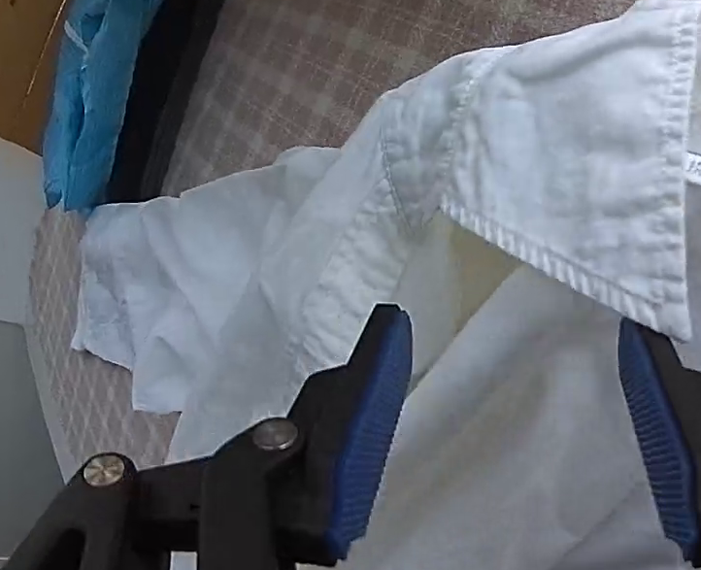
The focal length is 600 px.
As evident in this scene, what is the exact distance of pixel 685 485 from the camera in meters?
0.07

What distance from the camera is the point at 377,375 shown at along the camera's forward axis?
0.334 feet

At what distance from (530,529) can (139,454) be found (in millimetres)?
379

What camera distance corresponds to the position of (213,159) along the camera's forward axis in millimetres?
402

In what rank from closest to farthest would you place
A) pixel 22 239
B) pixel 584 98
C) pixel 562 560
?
pixel 584 98, pixel 562 560, pixel 22 239

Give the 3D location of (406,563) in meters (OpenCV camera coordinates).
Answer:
(0.013, 0.095, 0.187)

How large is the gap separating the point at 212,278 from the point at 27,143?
57.4cm

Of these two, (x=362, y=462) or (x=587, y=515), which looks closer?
(x=362, y=462)

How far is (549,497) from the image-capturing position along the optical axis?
0.16m

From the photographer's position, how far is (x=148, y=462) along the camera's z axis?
44.6 cm

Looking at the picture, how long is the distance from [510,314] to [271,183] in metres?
0.15

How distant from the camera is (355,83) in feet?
0.97

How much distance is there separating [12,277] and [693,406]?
3.084ft

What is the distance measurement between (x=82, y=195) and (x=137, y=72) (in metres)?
0.11

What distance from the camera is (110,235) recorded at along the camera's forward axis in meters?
0.41

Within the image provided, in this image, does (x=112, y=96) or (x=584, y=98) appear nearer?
(x=584, y=98)

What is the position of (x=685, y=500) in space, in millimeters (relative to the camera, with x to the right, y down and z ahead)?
(42, 31, 67)

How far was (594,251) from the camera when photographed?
0.12m

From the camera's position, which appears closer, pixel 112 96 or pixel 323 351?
pixel 323 351

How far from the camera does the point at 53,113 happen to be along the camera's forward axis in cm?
57.1

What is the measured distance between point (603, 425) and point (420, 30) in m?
0.20

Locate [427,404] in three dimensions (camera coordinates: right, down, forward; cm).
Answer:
(2.0, 3.4, 16.6)

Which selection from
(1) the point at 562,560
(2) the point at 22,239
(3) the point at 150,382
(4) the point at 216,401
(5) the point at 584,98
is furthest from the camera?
(2) the point at 22,239
